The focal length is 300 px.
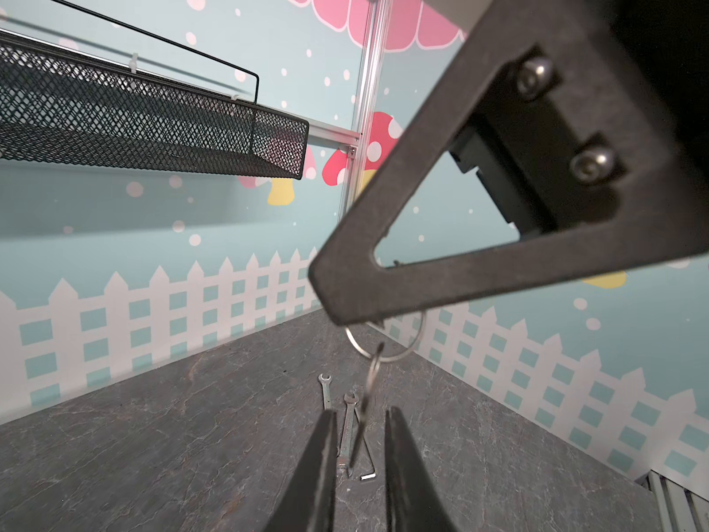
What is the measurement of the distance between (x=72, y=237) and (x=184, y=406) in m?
0.277

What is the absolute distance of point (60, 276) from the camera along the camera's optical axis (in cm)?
42.5

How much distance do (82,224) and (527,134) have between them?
0.557 meters

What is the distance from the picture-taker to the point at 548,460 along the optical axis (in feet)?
1.587

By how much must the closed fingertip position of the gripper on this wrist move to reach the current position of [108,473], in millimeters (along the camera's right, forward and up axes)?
(-290, 264, -179)

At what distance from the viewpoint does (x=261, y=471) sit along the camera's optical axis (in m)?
0.392

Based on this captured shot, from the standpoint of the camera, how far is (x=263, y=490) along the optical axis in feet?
1.219

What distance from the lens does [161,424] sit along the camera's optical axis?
429mm

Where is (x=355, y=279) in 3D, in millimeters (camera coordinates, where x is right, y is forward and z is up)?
(0, 67, -3)

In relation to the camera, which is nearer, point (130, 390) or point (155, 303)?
point (130, 390)

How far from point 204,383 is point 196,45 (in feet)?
1.679

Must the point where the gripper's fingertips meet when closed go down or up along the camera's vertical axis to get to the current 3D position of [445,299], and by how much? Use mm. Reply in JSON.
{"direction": "up", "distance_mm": 41}

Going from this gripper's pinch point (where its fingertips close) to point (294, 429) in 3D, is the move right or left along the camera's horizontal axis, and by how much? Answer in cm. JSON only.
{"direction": "left", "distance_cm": 9.0}

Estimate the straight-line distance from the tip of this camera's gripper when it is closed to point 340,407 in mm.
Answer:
453

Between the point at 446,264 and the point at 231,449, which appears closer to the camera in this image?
the point at 446,264

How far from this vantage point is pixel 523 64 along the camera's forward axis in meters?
0.061

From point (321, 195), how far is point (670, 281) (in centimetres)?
67.8

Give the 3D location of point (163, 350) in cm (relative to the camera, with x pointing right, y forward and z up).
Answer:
(-35.8, 56.8, -14.8)

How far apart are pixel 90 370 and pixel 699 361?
947mm

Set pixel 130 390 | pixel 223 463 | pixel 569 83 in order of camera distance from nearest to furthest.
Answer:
1. pixel 569 83
2. pixel 223 463
3. pixel 130 390

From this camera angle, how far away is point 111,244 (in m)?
0.458

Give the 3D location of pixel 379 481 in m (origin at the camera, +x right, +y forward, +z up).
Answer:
(0.035, 0.407, -0.271)

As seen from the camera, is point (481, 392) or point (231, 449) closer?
point (231, 449)

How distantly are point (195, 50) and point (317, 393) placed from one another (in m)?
0.546

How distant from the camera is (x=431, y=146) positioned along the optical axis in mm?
66

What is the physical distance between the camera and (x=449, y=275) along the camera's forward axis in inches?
2.55

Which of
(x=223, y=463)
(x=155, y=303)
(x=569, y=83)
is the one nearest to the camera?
(x=569, y=83)
